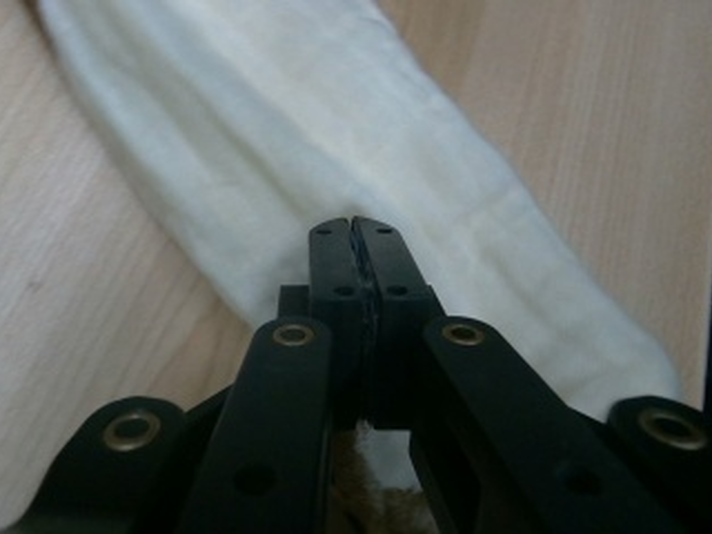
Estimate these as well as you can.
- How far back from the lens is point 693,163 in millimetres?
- 148 mm.
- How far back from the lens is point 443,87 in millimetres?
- 134 mm.
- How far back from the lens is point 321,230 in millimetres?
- 97 mm.
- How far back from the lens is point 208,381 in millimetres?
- 102 mm.
